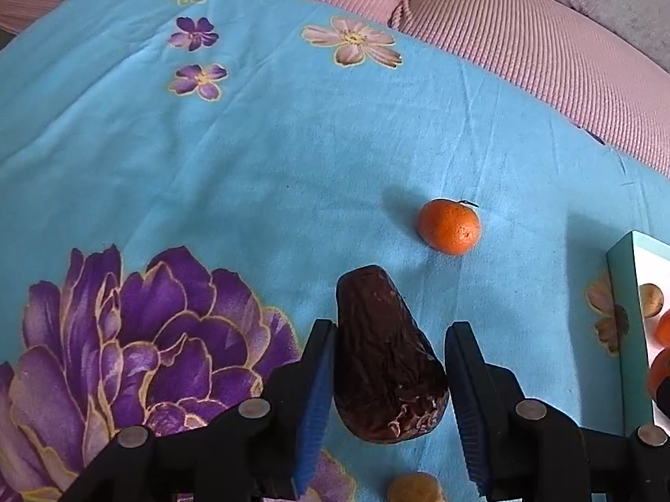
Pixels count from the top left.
Between the small brown fruit located at (x=415, y=495) and the small orange located at (x=448, y=224), which is tinier in actual size? -> The small brown fruit
If the small brown fruit located at (x=415, y=495) were slid to the small orange located at (x=448, y=224), which way would it move in the image, down or up? -> Up
Is the large dark wrinkled fruit located at (x=393, y=396) supposed to come closer to the camera or go farther from the camera to get to the small orange located at (x=448, y=224)? -> Farther
Vertically in the image, from the small orange located at (x=448, y=224) to the large dark wrinkled fruit located at (x=393, y=396): up or down? -> Down
